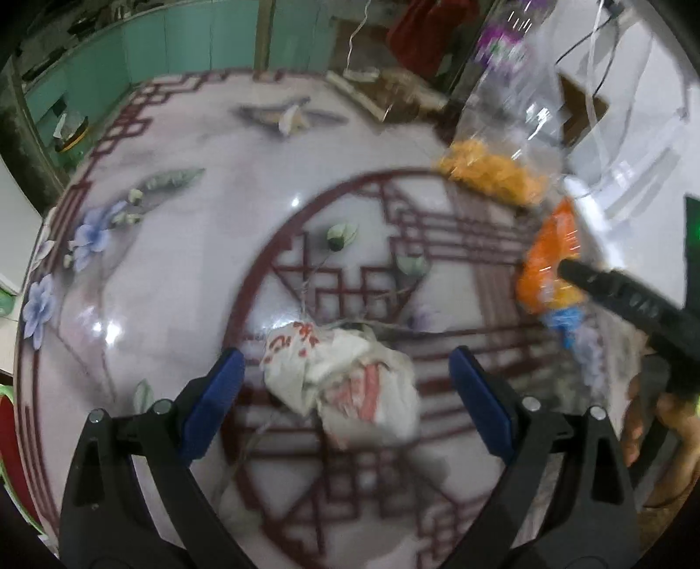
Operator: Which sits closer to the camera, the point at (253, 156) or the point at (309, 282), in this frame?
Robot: point at (309, 282)
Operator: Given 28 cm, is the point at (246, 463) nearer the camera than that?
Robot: Yes.
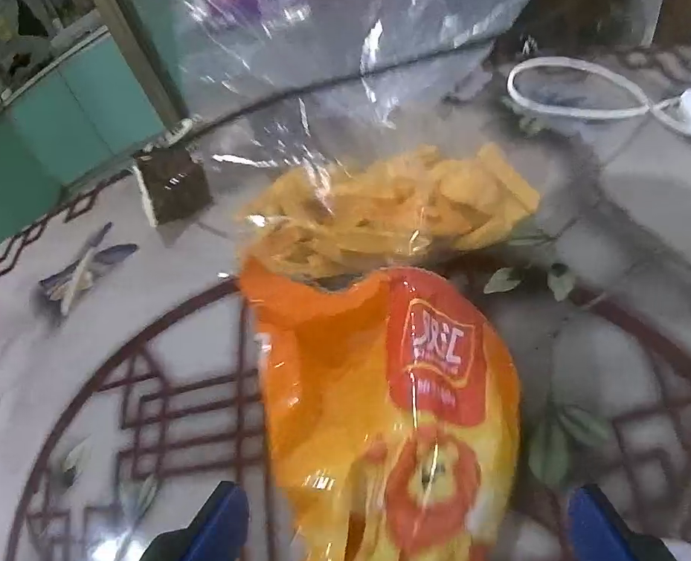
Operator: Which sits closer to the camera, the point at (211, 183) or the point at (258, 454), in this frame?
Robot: point at (258, 454)
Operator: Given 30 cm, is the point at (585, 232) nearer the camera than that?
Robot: Yes.
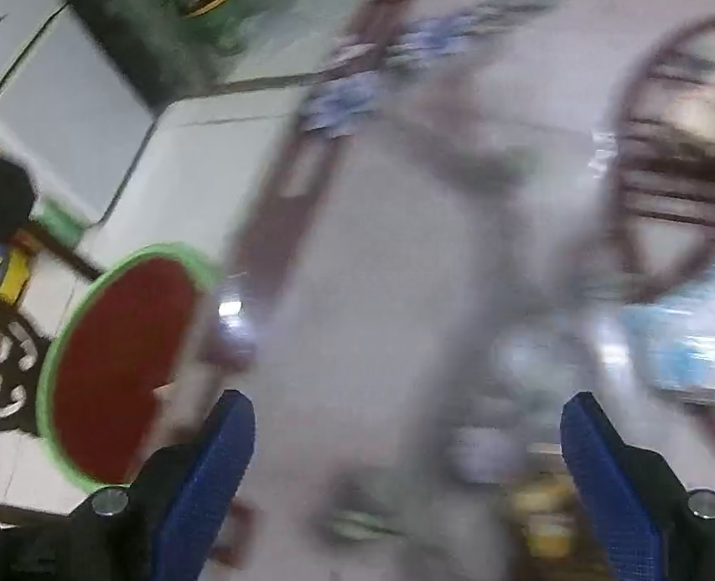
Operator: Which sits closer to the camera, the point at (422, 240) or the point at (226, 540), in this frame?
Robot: point at (226, 540)
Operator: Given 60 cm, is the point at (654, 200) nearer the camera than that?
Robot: Yes.
